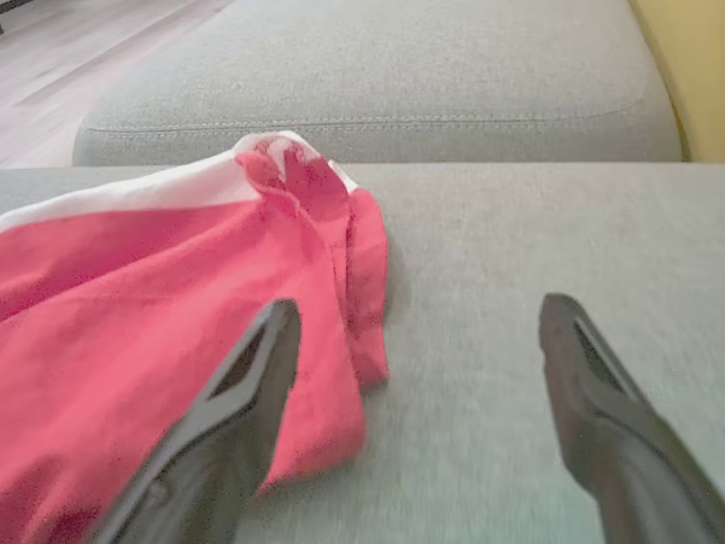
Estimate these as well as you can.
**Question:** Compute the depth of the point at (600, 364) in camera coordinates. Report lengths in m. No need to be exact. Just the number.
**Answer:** 0.09

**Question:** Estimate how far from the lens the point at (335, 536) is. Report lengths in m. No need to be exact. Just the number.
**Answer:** 0.15

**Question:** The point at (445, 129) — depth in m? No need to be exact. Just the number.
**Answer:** 0.47

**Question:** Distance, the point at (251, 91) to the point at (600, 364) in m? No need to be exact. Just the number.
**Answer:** 0.49

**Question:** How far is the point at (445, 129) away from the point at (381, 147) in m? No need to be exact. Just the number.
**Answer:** 0.05

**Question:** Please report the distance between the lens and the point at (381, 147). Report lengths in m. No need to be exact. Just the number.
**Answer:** 0.48

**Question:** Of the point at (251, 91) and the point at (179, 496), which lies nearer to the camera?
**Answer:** point at (179, 496)

